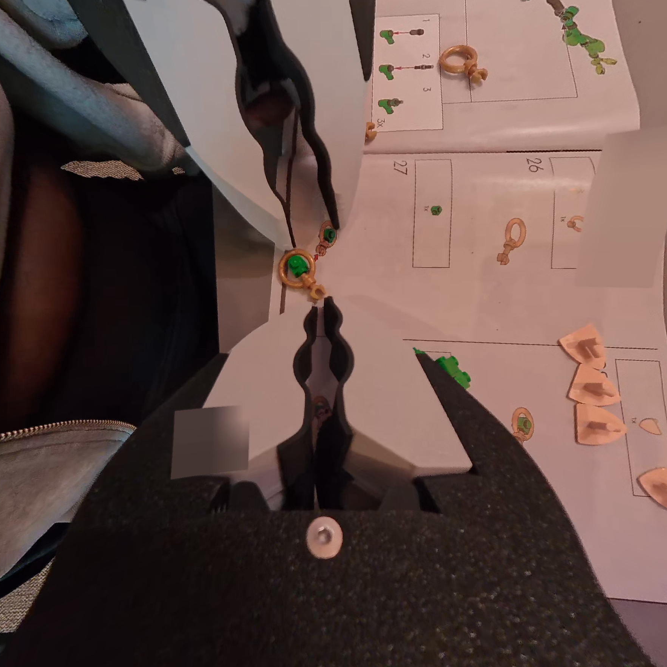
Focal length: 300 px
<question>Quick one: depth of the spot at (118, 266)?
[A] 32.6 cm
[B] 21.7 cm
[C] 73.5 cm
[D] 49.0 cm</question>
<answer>B</answer>
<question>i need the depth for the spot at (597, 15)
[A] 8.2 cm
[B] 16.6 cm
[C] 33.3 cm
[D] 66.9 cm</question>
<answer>B</answer>
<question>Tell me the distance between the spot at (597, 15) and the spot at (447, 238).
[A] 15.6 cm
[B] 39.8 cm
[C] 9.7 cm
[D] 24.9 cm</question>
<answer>A</answer>
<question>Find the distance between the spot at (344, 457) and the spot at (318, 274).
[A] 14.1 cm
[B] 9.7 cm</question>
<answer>B</answer>
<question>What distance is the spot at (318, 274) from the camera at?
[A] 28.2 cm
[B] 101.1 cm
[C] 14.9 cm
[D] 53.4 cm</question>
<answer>C</answer>
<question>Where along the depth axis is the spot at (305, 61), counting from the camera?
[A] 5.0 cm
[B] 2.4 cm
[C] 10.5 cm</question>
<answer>C</answer>
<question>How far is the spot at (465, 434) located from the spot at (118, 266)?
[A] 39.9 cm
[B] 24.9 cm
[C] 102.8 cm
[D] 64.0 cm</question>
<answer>B</answer>
